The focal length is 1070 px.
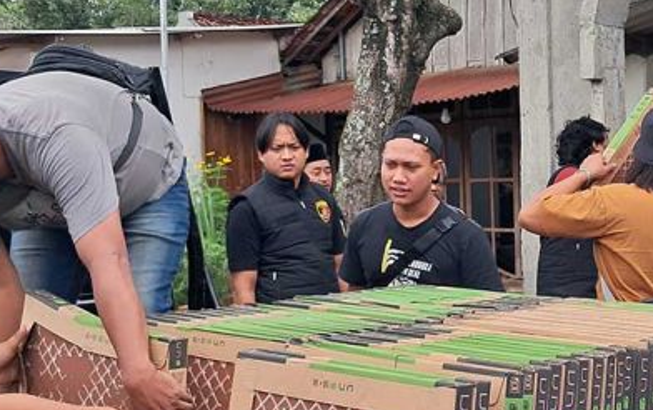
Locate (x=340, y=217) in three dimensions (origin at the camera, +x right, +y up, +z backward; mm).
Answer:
(66, -58, -4977)

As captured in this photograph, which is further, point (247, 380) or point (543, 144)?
point (543, 144)

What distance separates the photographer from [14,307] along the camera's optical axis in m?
2.95

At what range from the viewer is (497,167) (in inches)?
517

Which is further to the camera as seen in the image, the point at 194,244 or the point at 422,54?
the point at 422,54

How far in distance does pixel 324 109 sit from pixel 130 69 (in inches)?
397

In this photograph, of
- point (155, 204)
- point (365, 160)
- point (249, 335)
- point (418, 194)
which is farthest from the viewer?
point (365, 160)

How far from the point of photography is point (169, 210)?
3.06 m

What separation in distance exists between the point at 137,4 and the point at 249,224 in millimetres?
21123

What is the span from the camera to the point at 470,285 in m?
3.58

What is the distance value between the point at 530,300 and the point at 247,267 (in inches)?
80.9

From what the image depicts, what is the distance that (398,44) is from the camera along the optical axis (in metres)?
8.23

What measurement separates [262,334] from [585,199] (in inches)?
65.7

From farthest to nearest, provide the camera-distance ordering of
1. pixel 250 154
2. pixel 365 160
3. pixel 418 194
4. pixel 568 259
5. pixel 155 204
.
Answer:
pixel 250 154 > pixel 365 160 > pixel 568 259 > pixel 418 194 > pixel 155 204

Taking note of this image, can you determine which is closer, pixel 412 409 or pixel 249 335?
pixel 412 409

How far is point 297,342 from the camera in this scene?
1961mm

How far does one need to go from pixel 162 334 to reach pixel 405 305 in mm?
650

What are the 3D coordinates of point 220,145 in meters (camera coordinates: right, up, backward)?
(-1.51, 0.85, -15.38)

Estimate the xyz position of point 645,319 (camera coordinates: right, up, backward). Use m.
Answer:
(0.68, -0.24, -2.26)

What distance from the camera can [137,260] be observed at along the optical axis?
2.97 m

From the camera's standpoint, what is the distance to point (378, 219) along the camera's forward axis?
3.77 metres

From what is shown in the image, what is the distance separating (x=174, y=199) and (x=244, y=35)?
494 inches

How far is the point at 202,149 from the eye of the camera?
50.0ft
